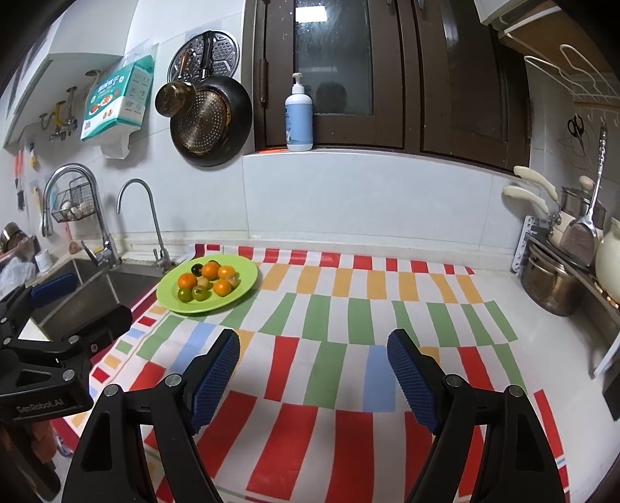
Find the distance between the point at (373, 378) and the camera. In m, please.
about 0.271 m
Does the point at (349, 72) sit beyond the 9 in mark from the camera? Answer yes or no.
yes
